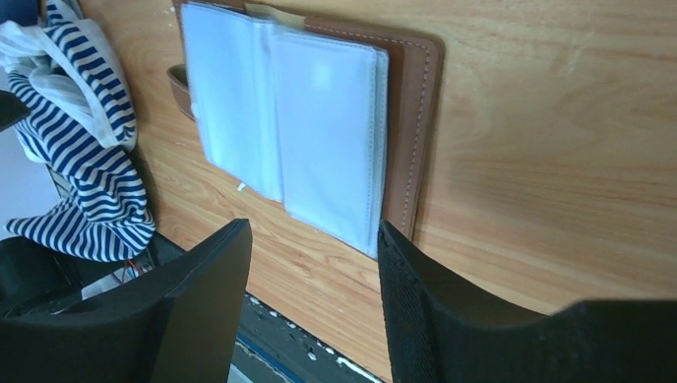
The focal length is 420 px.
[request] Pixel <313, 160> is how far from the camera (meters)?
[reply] Approximately 0.190 m
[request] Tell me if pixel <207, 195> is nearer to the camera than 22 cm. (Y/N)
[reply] N
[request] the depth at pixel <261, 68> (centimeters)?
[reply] Approximately 18.9 cm
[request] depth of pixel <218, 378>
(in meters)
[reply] Approximately 0.107 m
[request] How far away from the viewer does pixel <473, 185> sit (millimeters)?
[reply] Approximately 153 mm
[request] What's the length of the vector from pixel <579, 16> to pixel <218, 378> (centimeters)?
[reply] Approximately 13.1 cm
